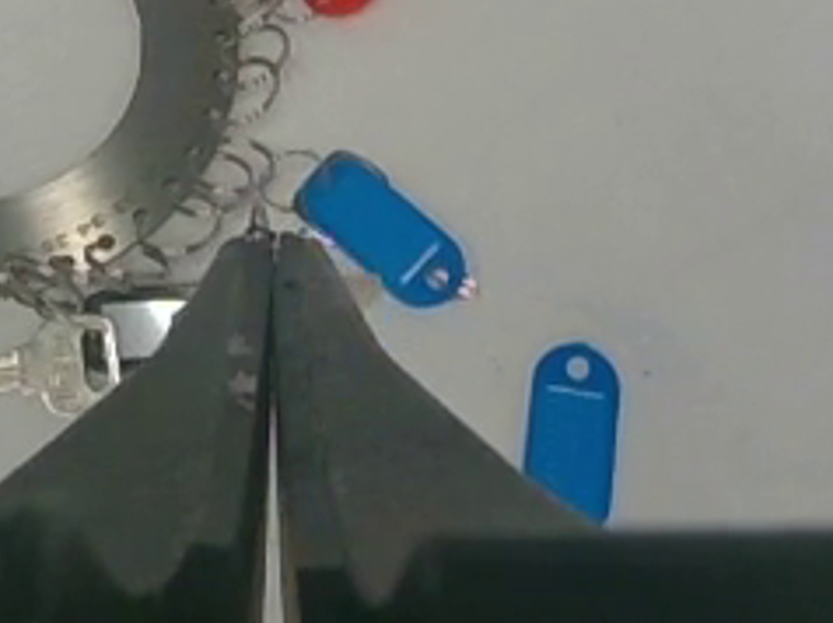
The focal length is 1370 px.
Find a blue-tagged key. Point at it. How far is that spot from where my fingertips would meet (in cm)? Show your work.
Where the fingertips would meet: at (271, 270), depth: about 14.9 cm
Blue-tagged key: at (344, 197), depth: about 35.6 cm
Ahead = object depth - fingertip depth = 35.6 - 14.9 = 20.7 cm
Right of the fingertips: about 1.7 cm
Down from the fingertips: about 0.5 cm
Total distance = sqrt(ahead^2 + right^2 + down^2) = sqrt(20.7^2 + 1.7^2 + 0.5^2) = 20.8 cm
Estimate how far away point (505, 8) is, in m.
0.386
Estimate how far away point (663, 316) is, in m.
0.352
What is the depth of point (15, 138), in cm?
36.8
